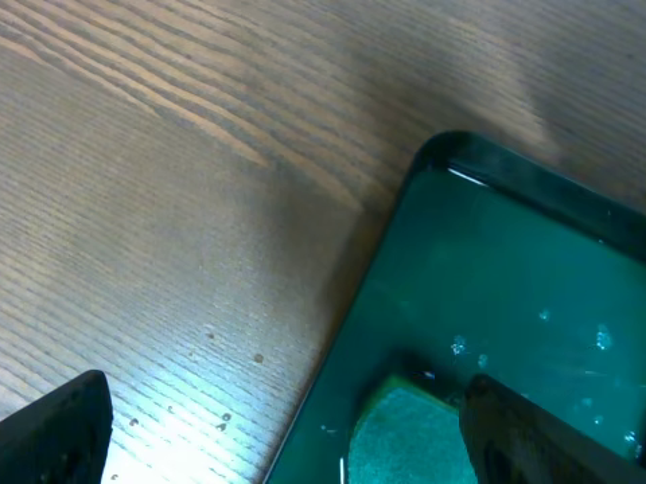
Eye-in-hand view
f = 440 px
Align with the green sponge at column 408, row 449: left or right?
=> Going by the photo, right.
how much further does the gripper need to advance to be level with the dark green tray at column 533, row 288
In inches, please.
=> Close to 5.6 in.
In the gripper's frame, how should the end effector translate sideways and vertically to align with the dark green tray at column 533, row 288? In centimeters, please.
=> Shift 14.3 cm right and 6.2 cm down.
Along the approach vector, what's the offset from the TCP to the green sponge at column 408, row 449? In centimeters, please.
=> Approx. 7.1 cm.
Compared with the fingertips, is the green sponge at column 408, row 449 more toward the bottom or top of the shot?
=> The green sponge at column 408, row 449 is nearer the bottom of the shot than the fingertips.
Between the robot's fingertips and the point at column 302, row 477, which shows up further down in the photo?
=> The point at column 302, row 477 is further down in the photo.
